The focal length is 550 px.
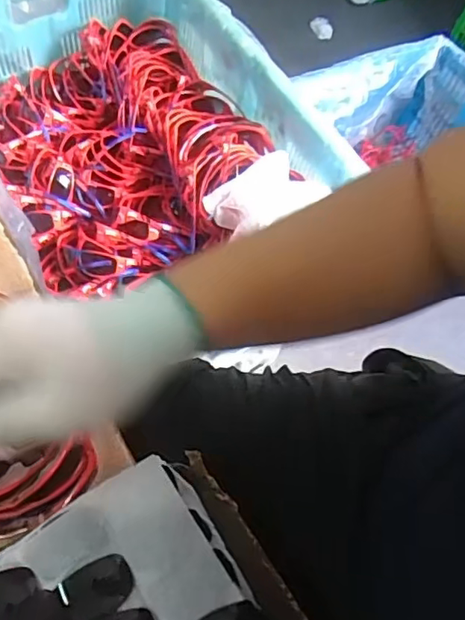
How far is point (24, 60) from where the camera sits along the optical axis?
93.3 cm

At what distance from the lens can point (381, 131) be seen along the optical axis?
1677 mm

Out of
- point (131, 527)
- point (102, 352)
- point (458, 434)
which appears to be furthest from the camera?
point (458, 434)

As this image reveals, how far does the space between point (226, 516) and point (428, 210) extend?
0.274m

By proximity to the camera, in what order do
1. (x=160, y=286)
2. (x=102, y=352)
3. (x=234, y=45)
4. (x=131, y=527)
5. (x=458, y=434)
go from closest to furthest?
(x=102, y=352), (x=160, y=286), (x=131, y=527), (x=458, y=434), (x=234, y=45)

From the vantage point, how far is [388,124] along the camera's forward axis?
65.61 inches

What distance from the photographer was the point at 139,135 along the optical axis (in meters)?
0.881

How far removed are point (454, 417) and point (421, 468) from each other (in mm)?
47

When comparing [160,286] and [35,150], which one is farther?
[35,150]

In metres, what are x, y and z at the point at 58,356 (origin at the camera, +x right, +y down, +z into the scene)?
(-0.088, 0.023, 0.268)

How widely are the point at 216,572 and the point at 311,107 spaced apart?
49.16 inches

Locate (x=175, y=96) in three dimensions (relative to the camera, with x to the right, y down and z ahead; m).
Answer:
(-0.099, -0.348, 0.902)

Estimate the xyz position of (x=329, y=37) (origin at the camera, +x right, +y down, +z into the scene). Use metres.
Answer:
(0.358, -1.048, 2.207)

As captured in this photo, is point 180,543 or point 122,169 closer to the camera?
point 180,543

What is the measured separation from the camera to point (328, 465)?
0.462m

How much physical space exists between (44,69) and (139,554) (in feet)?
2.931

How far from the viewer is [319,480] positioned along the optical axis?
456mm

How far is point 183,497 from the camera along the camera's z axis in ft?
1.241

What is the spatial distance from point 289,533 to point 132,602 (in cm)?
14.3

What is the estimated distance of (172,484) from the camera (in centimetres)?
37.8

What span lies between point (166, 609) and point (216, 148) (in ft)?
2.016

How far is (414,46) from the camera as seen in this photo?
1471mm

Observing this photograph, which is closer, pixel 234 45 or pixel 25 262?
pixel 25 262
